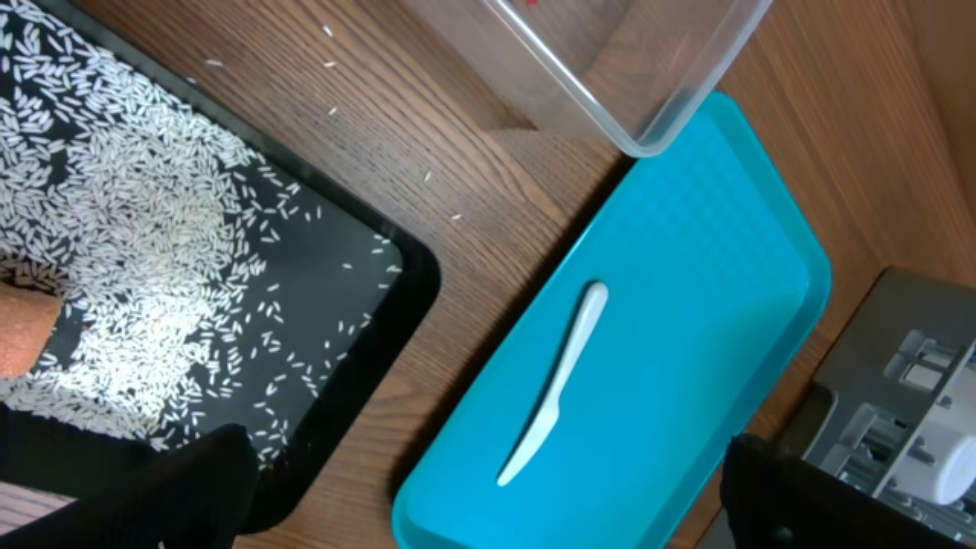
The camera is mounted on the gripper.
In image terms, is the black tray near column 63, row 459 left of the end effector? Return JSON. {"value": true}
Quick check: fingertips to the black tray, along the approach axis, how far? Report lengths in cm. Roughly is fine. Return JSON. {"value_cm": 10}
